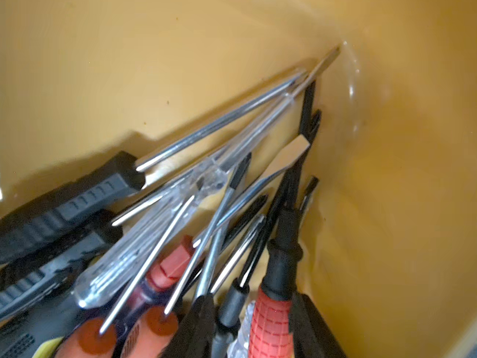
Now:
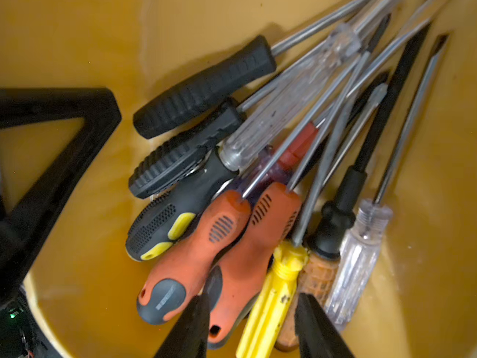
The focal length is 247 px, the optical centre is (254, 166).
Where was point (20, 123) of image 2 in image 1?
out of view
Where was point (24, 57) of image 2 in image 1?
out of view
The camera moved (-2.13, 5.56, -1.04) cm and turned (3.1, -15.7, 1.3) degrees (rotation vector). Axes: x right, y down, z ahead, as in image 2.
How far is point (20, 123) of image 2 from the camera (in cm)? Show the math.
Match in image 1: out of view, so can't triangulate
Estimated depth ≈ 8.0 cm
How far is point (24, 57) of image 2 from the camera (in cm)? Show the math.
Match in image 1: out of view, so can't triangulate
Estimated depth ≈ 8.4 cm
